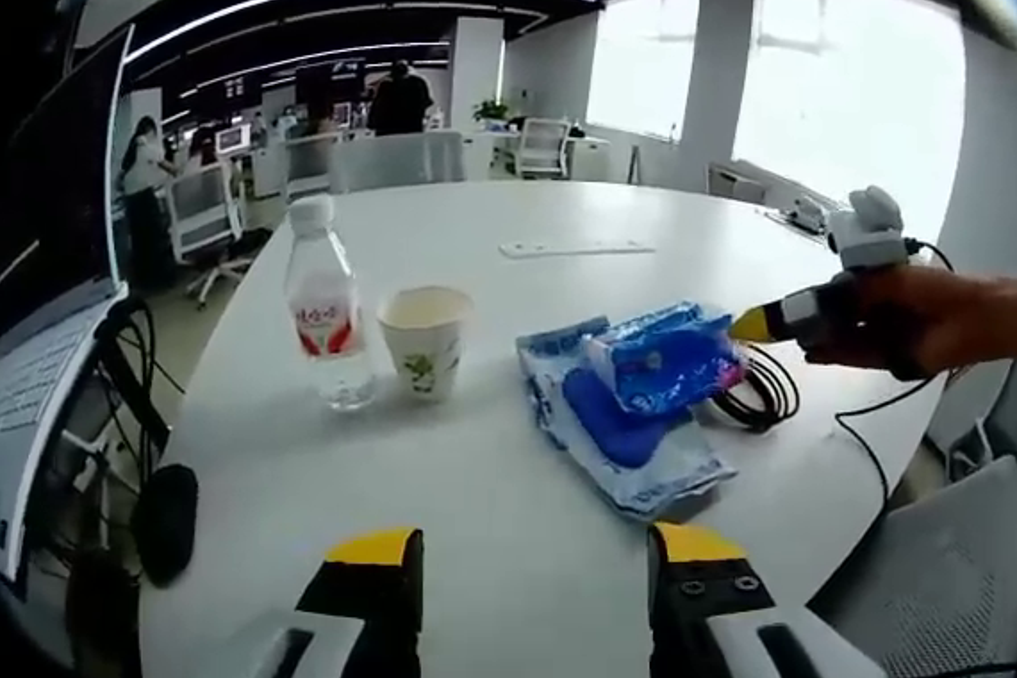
* **the paper cup measured length (cm):** 9
* **measured depth of the paper cup (cm):** 31
* **the blue tissue pack at x=669, y=359 range from camera (cm):** 31
